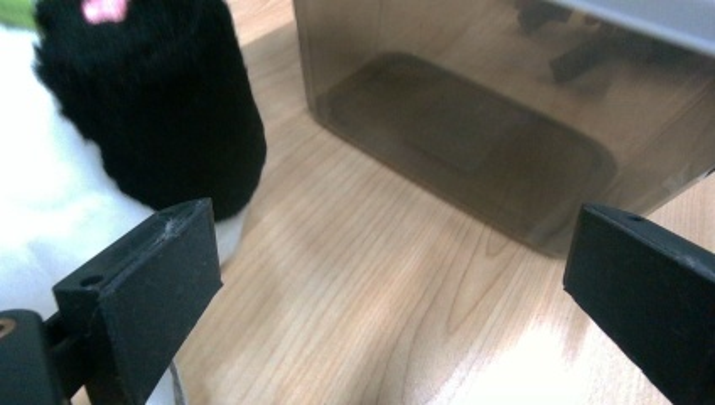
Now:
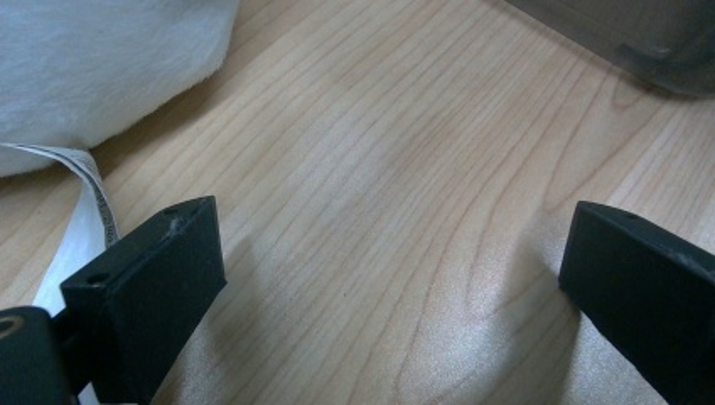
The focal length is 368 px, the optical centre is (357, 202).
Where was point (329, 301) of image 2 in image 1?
out of view
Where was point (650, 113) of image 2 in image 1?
[509, 258]
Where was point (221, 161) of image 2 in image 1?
[233, 313]
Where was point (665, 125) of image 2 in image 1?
[518, 266]
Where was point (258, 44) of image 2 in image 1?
[252, 220]
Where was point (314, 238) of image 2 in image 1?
[301, 366]
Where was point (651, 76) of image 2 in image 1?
[508, 233]
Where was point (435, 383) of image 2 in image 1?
out of view
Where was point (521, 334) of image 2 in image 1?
out of view
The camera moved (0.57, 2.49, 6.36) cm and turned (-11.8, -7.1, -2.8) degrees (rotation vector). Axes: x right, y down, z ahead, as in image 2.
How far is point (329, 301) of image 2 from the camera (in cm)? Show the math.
Match in image 1: out of view, so can't triangulate
Estimated depth: about 9.5 cm
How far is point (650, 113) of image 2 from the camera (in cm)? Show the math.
Match in image 1: (509, 258)
Lens distortion: small
With the camera's turn undone = (509, 258) rotated by (11.8, 7.1, 2.8) degrees = (562, 192)
Shift in x = 562 - 650 = -88 px
Pixels from centre = 562 - 357 = 205 px
Depth = (focal length * move right - pixels from centre * move ahead) / shift = (368 * 0.57 - 205 * 6.36) / (-88) = (209.76 - 1303.8) / (-88) = -1094.04 / (-88) = 12.4 cm
